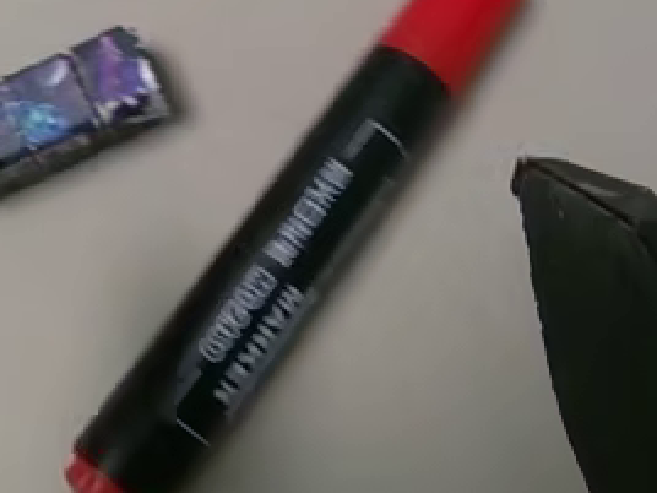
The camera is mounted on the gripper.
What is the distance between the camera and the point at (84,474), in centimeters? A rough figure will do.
16 cm.
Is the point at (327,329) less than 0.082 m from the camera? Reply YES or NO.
NO
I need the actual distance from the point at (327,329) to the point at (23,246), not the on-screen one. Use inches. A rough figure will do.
I'd say 2 in.
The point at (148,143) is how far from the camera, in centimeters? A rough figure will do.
The depth is 18 cm.
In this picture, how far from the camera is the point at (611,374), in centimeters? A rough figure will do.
Estimated at 11 cm.
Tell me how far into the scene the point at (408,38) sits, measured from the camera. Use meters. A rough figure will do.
Close to 0.18 m.
